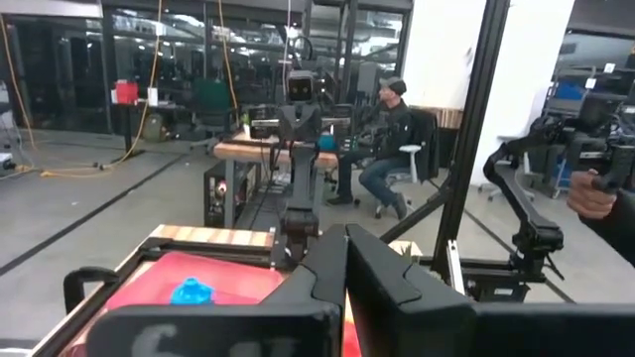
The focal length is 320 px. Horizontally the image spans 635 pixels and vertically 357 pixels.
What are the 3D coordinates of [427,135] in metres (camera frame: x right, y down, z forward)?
(0.958, -0.411, 2.859)

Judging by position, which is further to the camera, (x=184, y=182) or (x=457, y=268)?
(x=184, y=182)

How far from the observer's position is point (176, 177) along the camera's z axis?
3.708 meters

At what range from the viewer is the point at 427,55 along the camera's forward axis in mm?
4014

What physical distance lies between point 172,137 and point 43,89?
5.622 feet

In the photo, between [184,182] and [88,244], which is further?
[184,182]

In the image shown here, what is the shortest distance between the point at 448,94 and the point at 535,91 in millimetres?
960

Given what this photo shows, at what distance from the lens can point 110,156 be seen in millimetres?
4070

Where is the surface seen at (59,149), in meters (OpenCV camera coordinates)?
(-3.380, -0.418, 4.121)

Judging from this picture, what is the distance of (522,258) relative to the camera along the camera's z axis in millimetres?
824

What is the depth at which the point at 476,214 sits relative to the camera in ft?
11.455

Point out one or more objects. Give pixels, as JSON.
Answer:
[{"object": "seated person", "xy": [386, 149]}]

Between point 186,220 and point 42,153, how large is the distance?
265.3 cm

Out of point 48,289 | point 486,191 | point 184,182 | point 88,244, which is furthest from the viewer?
point 486,191

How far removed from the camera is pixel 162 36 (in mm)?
4074

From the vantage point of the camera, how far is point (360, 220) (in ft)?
9.995

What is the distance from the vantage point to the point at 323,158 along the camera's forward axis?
193.8 cm

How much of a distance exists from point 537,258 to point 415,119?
7.120ft
